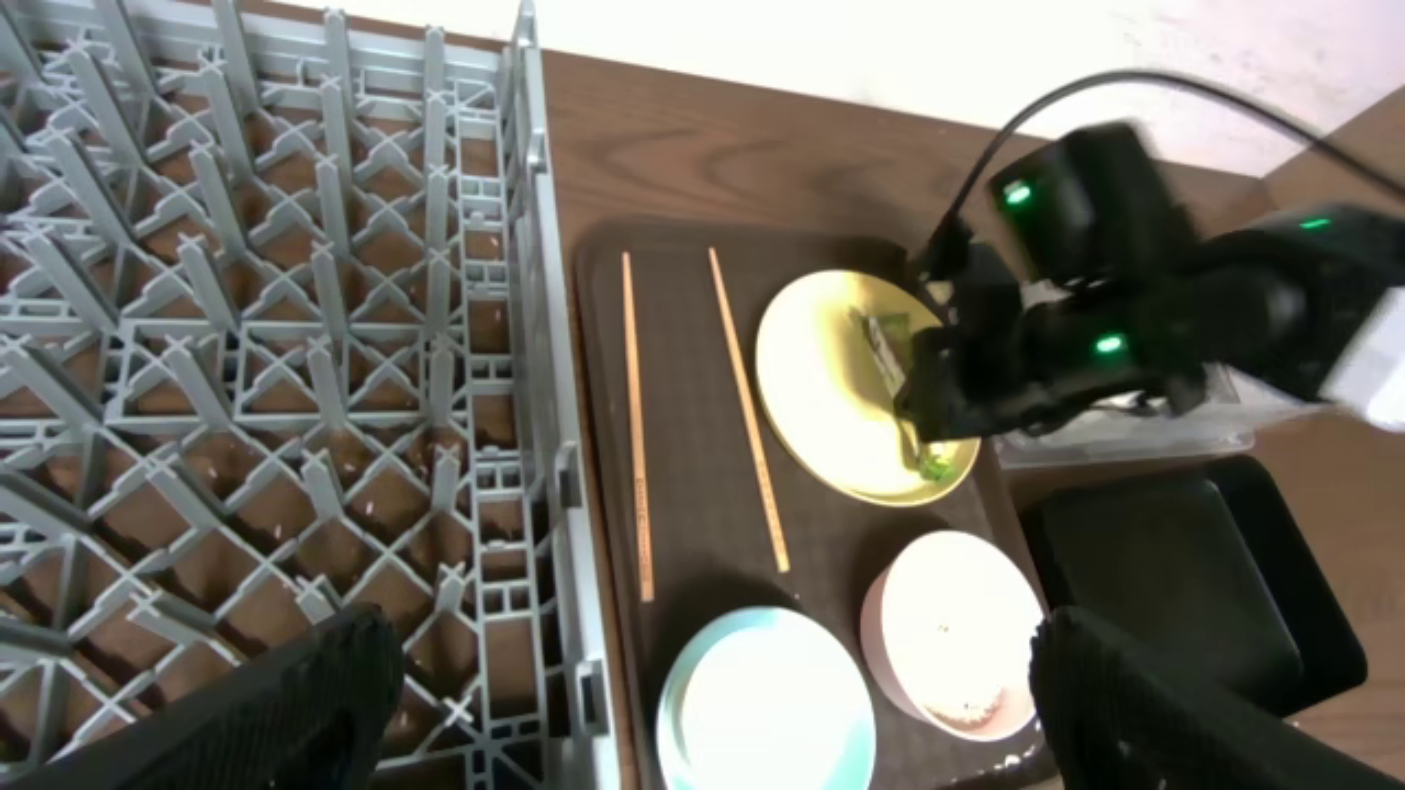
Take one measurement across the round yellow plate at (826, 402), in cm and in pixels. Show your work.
Actual size ~ 18.3 cm
Edges: (821, 273), (898, 506)
Size in the image = sqrt((898 - 821)**2 + (506 - 273)**2) = 245 px
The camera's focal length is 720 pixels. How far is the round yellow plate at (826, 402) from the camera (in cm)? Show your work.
Depth = focal length * actual size / size in the image = 720 * 18.3 / 245 = 53.8 cm
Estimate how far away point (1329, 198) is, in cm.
85.0
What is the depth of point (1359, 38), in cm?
71.5
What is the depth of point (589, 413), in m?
0.448
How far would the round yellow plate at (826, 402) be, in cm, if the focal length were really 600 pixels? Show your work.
Depth = focal length * actual size / size in the image = 600 * 18.3 / 245 = 44.8 cm
